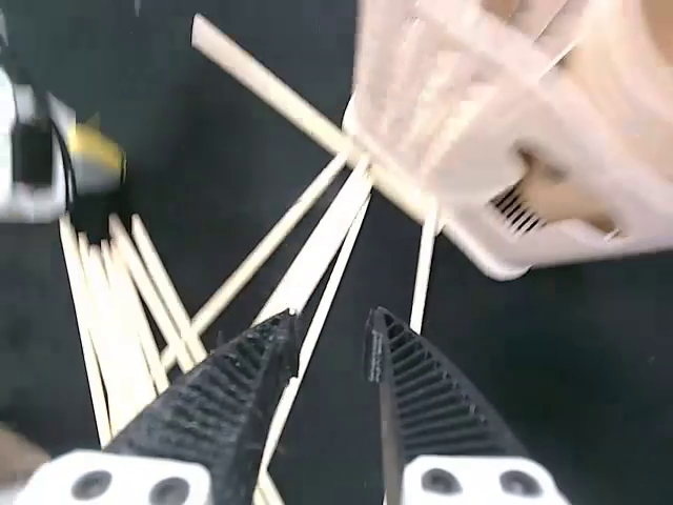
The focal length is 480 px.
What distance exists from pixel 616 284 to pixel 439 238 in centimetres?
10.9

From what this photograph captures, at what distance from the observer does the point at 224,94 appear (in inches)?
11.03

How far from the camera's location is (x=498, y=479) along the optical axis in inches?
2.96

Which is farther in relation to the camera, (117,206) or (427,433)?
(117,206)

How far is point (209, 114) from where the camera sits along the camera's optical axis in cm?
27.9

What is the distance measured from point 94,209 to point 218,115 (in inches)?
3.48

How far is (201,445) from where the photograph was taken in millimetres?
84

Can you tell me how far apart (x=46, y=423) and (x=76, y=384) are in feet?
0.09

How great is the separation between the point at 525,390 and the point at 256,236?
178 millimetres

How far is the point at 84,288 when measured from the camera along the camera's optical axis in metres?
0.27

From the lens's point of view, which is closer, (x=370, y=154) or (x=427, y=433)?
(x=427, y=433)

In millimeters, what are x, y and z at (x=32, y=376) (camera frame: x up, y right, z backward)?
(-73, -166, -267)

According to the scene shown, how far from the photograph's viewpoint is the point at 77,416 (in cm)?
26.6

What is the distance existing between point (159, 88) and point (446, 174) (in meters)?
0.17

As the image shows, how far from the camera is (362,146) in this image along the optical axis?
0.28 m

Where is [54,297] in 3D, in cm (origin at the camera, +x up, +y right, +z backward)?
(-2.9, -15.6, -27.0)

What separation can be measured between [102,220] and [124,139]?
0.158 feet

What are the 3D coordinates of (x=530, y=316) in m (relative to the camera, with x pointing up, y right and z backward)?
(-0.041, 0.117, -0.280)

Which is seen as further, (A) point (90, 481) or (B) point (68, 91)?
(B) point (68, 91)

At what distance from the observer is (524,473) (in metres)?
0.08

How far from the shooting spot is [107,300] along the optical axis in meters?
0.27
